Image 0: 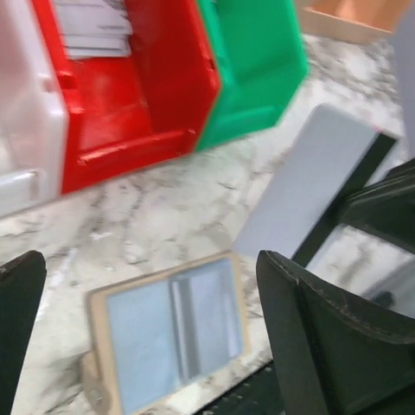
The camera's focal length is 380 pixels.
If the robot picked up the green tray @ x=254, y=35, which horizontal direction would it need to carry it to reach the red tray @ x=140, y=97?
left

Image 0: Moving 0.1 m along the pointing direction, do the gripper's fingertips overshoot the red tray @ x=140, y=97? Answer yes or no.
no

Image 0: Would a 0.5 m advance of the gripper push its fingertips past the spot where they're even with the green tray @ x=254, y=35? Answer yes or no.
yes

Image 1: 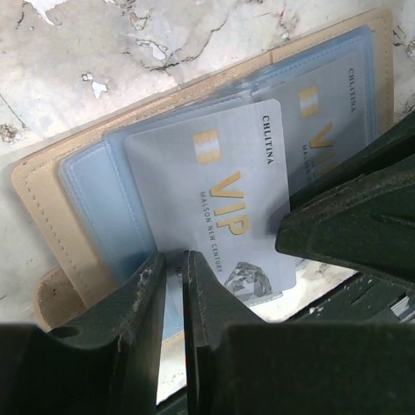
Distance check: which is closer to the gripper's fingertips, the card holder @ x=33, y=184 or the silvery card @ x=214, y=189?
the silvery card

